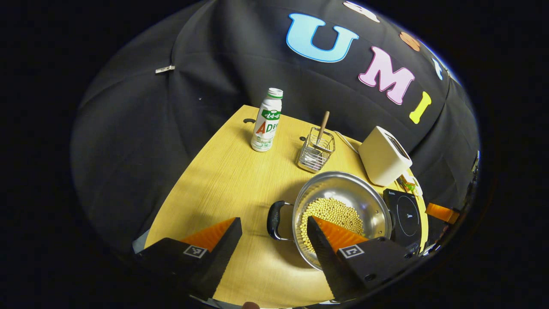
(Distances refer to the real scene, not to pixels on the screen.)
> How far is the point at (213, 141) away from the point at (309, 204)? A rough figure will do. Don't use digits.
three hundred twenty-seven millimetres
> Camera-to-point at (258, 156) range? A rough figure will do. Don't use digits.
three hundred ninety-two millimetres
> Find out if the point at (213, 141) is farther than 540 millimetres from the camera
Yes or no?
no
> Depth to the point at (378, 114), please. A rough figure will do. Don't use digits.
six hundred eight millimetres
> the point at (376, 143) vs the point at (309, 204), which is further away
the point at (376, 143)
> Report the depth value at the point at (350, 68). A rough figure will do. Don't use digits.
four hundred fifty-five millimetres
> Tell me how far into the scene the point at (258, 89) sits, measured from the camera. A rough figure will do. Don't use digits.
five hundred eighty-seven millimetres
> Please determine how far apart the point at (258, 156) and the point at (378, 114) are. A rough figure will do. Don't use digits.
seven hundred thirty-two millimetres
